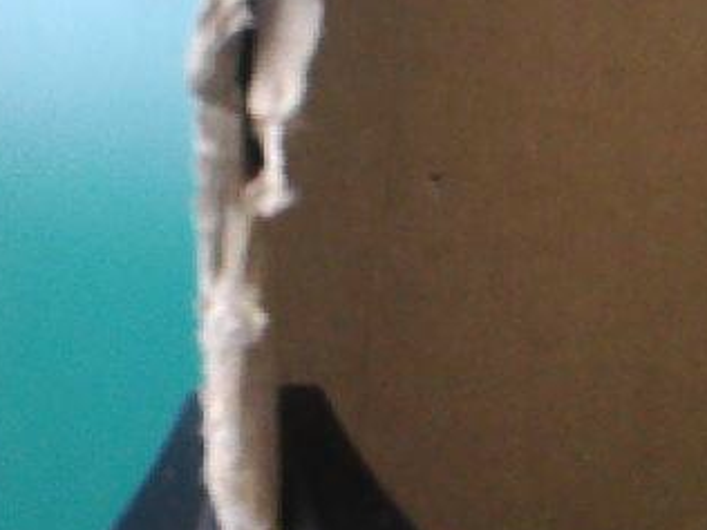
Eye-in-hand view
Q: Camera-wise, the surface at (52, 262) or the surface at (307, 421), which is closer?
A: the surface at (307, 421)
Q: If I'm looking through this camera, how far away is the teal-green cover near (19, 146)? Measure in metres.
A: 0.490 m
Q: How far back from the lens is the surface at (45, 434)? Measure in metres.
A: 0.510 m
